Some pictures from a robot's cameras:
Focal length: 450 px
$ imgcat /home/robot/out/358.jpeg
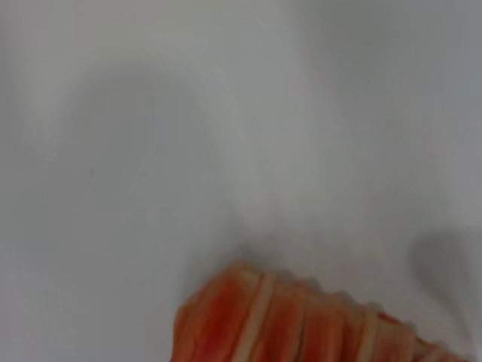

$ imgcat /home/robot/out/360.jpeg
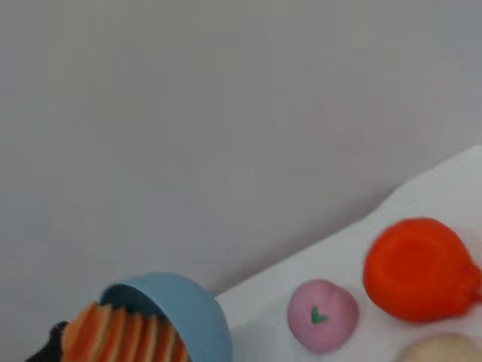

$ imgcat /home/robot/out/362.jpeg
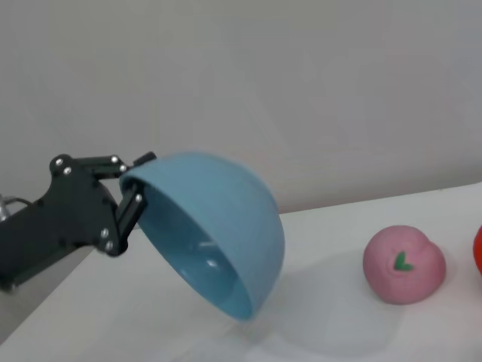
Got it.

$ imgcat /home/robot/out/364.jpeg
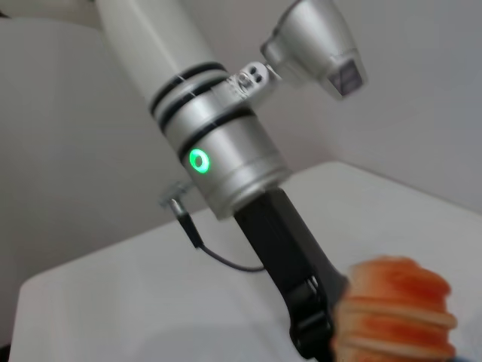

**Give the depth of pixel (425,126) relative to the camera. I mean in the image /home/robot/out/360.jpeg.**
approximately 464 mm

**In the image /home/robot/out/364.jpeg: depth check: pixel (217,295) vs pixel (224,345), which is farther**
pixel (217,295)

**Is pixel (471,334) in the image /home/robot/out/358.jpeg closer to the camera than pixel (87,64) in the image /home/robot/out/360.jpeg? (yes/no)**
yes

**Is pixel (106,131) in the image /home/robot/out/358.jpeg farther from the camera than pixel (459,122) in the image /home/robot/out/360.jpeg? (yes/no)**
no

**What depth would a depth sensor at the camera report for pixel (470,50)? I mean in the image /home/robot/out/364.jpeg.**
approximately 493 mm

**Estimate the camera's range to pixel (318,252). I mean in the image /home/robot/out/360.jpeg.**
approximately 531 mm

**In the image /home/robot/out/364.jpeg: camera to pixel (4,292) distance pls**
approximately 1404 mm

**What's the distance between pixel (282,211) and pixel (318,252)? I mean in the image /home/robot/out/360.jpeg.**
approximately 70 mm

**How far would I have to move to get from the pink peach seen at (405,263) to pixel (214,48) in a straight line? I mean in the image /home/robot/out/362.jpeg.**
approximately 318 mm

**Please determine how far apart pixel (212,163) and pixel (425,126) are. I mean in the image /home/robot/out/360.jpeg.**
approximately 234 mm

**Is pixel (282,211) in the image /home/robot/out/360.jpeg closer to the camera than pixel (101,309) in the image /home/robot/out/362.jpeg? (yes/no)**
yes

